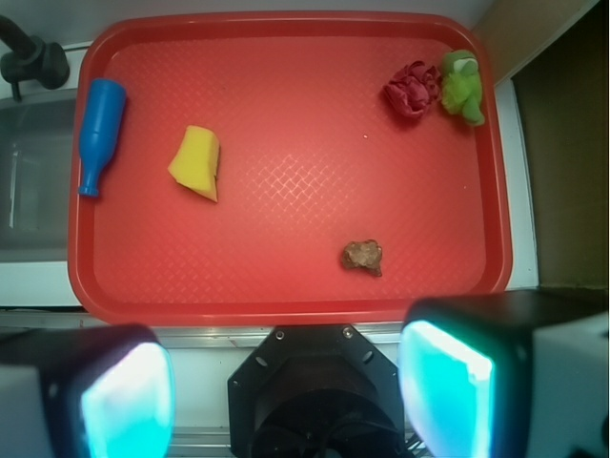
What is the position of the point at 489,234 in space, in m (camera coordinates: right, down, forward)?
(0.193, 0.001, 0.296)

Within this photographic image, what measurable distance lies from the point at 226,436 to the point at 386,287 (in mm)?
200

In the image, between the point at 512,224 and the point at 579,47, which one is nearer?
the point at 579,47

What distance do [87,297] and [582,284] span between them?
0.44m

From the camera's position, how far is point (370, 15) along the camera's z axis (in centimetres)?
30.3

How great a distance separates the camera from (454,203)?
0.987 feet

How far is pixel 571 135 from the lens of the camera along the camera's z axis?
25.6cm

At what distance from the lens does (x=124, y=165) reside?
0.29 metres

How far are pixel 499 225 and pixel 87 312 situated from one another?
39.5cm

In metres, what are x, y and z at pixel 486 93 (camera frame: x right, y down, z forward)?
(0.193, -0.137, 0.293)

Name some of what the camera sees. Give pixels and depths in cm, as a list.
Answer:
- blue bottle (98, 134): 27.2 cm
- green plush toy (462, 86): 27.6 cm
- big red tray (287, 291): 28.8 cm
- yellow sponge (195, 162): 26.8 cm
- red paper (410, 91): 27.5 cm
- brown rock (362, 256): 27.3 cm

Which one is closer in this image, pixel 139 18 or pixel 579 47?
pixel 579 47

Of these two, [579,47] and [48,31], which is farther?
[48,31]

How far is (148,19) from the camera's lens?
11.68 inches

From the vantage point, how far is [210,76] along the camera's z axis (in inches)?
11.99

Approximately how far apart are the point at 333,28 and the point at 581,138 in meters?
0.25

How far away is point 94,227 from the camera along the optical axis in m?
0.29

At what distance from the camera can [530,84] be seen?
0.976ft
